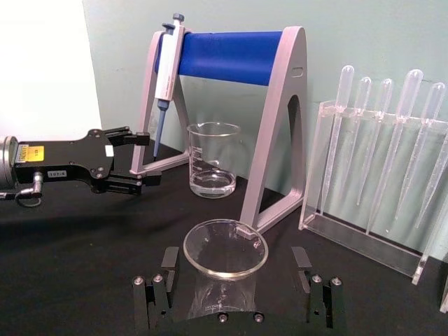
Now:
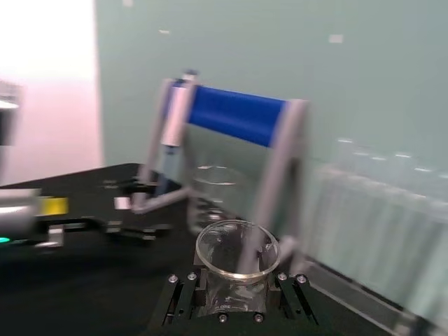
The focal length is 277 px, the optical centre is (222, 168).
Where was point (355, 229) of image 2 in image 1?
[365, 173]
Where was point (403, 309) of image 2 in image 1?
[423, 254]
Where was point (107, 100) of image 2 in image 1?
[100, 73]
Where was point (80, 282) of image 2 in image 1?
[74, 240]
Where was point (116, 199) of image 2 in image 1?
[104, 145]
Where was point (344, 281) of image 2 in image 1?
[354, 229]
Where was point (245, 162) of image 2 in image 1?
[244, 117]
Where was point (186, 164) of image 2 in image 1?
[183, 126]
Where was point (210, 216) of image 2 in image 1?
[209, 176]
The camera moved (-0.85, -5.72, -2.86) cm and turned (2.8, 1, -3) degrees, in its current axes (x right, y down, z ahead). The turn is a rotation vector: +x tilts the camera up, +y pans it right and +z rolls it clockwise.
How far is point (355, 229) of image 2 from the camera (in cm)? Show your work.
Match in image 1: (365, 173)
Lens distortion: small
With the camera's turn undone = (365, 173) rotated by (-2.8, -1, 3) degrees = (359, 194)
Shift in y = 194 - 229 = -35 px
Pixels from centre = 194 - 168 = 26 px
Depth = (focal length * move down - pixels from centre * move ahead) / shift = (277 * (-5.72) - 26 * (-2.86)) / (-35) = (-1584.44 - (-74.36)) / (-35) = -1510.08 / (-35) = 43.1 cm
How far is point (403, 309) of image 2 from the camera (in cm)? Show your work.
Match in image 1: (423, 254)
Lens distortion: small
With the camera's turn undone = (423, 254) rotated by (-2.8, -1, 3) degrees = (414, 278)
Shift in y = 278 - 309 = -31 px
Pixels from centre = 278 - 168 = 110 px
Depth = (focal length * move down - pixels from centre * move ahead) / shift = (277 * (-5.72) - 110 * (-2.86)) / (-31) = (-1584.44 - (-314.6)) / (-31) = -1269.84 / (-31) = 41.0 cm
